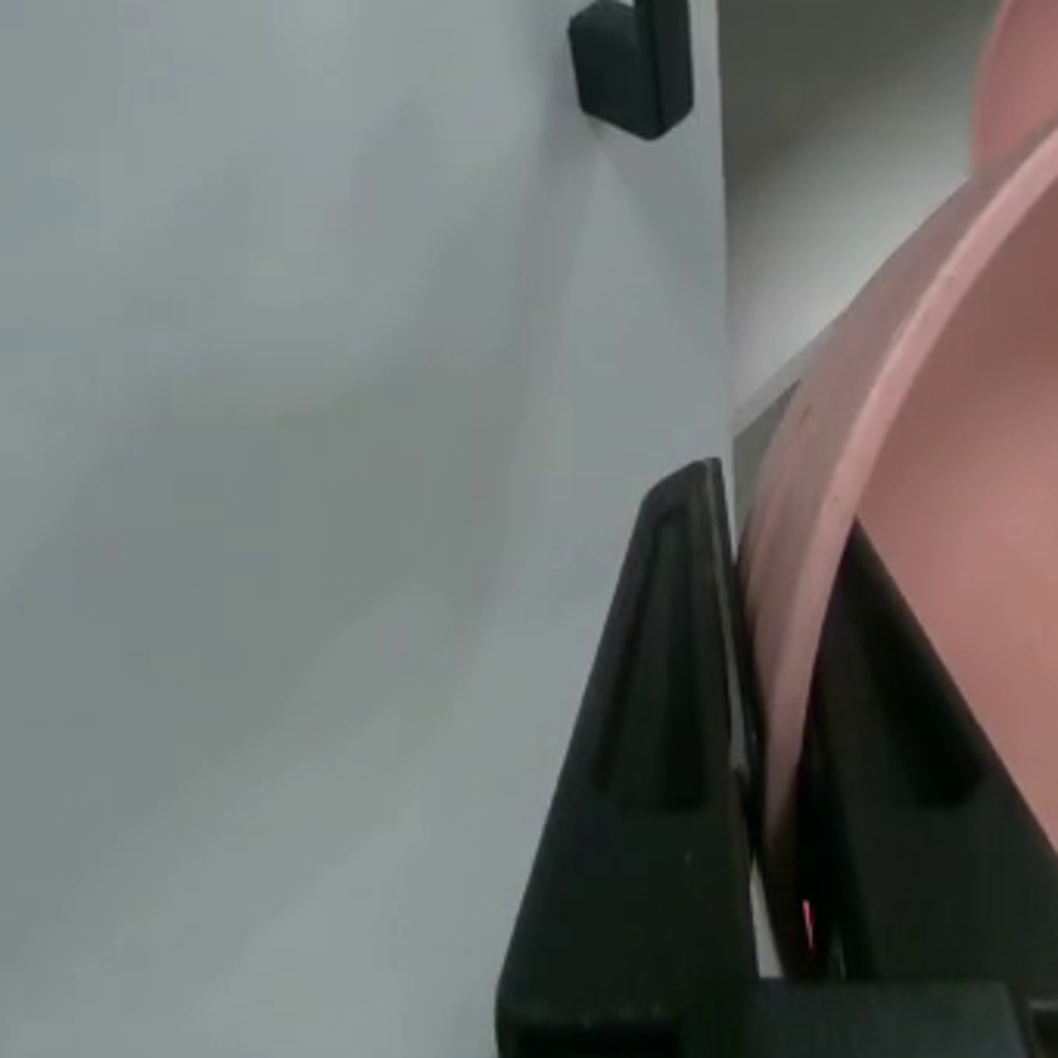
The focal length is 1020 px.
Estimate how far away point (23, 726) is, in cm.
19.4
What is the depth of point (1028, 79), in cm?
30.6
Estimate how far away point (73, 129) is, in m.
0.140
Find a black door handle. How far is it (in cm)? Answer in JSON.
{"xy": [627, 38], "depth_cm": 19.2}
